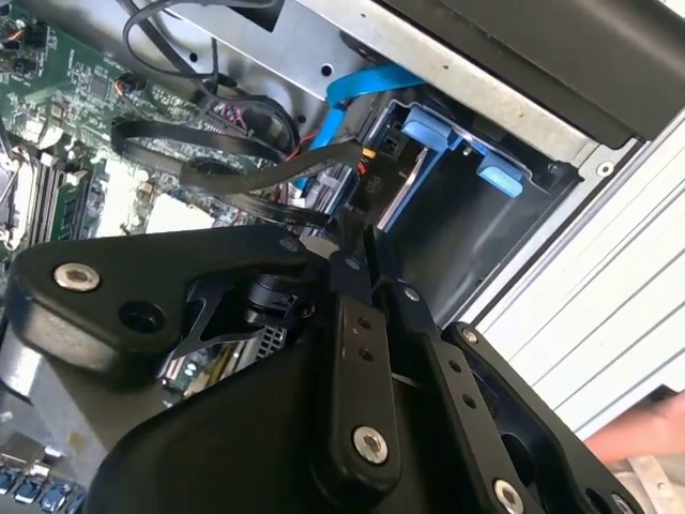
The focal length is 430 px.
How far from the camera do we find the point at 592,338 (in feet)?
1.210

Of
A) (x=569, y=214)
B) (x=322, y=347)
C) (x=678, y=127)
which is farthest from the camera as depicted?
(x=678, y=127)

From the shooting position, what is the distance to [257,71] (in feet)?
0.924

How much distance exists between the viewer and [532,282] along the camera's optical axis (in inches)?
13.79

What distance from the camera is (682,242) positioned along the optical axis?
1.037 ft

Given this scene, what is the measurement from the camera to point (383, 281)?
131 millimetres

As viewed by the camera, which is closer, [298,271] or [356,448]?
[356,448]

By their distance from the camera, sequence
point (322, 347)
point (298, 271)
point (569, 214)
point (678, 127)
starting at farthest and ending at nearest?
point (678, 127), point (569, 214), point (298, 271), point (322, 347)

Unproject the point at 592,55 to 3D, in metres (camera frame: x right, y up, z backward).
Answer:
(0.072, 0.057, -0.120)

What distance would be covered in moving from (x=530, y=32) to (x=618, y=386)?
391mm

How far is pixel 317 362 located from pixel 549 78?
0.106 metres

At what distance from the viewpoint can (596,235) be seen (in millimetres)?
322

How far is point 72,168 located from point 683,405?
2.413 ft

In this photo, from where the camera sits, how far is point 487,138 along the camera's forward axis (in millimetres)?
150

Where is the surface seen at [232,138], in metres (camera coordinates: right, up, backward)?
(-0.072, 0.078, -0.282)

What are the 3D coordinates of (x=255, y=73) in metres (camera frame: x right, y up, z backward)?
(-0.057, 0.121, -0.282)

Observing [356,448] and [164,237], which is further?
[164,237]

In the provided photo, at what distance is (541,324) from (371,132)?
288 millimetres

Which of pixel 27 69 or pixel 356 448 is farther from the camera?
pixel 27 69

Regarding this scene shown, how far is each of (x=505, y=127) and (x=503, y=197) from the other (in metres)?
0.064

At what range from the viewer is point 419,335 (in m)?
0.104

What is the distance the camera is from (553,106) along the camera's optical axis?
128 mm

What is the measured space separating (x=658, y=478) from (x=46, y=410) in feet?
2.614
